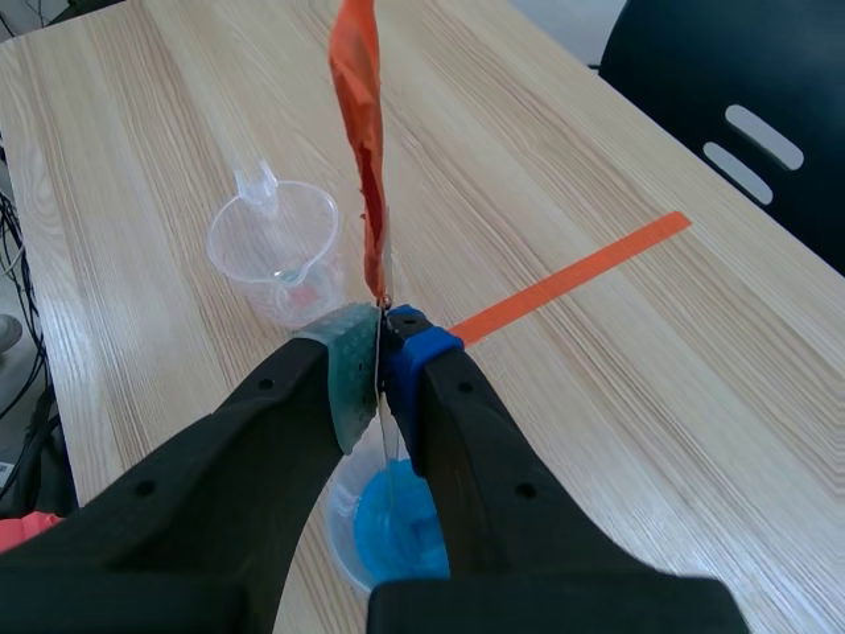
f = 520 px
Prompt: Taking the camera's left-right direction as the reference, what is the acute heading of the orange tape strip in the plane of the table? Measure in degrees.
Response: about 28°

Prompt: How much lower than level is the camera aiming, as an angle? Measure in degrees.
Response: about 61°

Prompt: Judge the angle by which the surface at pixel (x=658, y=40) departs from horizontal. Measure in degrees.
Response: about 73°

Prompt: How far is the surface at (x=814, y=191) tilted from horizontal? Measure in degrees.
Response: about 83°

